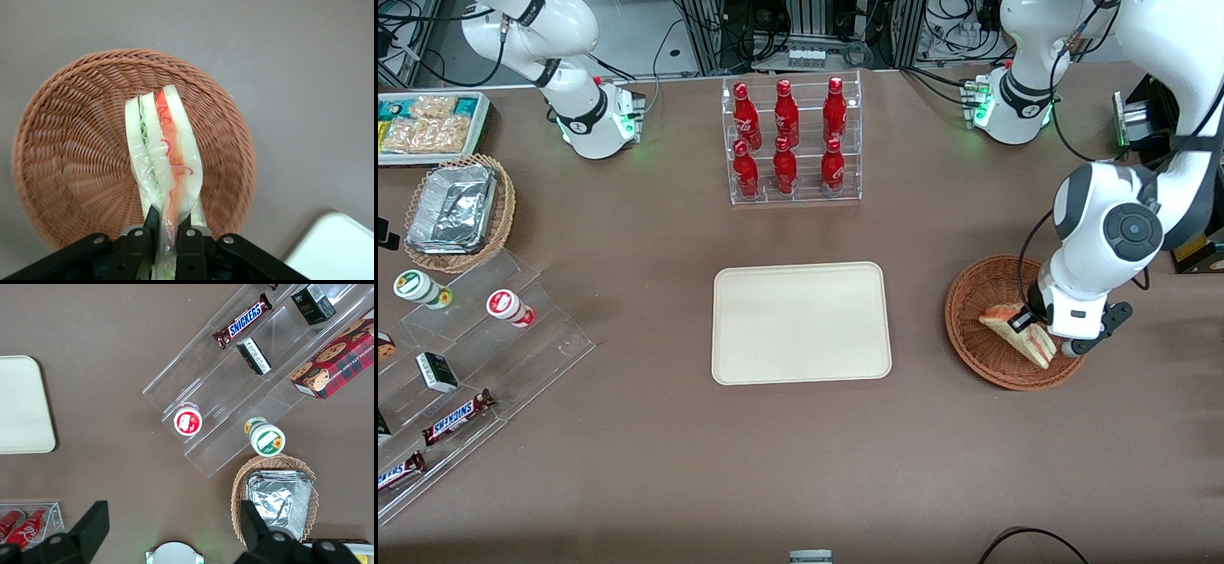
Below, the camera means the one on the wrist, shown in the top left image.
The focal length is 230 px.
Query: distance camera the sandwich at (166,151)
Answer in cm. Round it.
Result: 14 centimeters
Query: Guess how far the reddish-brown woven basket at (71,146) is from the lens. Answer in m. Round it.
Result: 0.31 meters
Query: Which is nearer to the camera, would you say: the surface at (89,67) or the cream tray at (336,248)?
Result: the surface at (89,67)
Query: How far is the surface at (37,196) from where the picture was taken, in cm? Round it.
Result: 29 centimeters
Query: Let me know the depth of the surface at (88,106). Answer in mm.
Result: 300 millimeters
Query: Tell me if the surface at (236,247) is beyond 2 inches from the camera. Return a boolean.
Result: true
